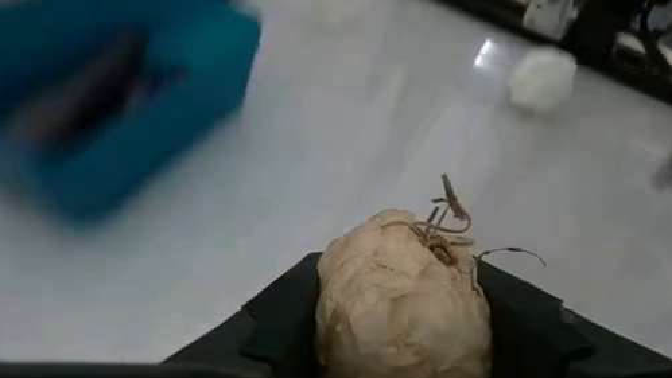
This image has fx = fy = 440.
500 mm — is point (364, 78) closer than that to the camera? Yes
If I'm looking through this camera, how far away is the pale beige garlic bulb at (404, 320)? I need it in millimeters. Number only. 76
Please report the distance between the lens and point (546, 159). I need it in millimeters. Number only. 374
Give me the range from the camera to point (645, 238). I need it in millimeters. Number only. 329
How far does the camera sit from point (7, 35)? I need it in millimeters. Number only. 274
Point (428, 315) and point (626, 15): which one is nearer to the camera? point (428, 315)
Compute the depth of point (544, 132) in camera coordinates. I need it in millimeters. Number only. 400
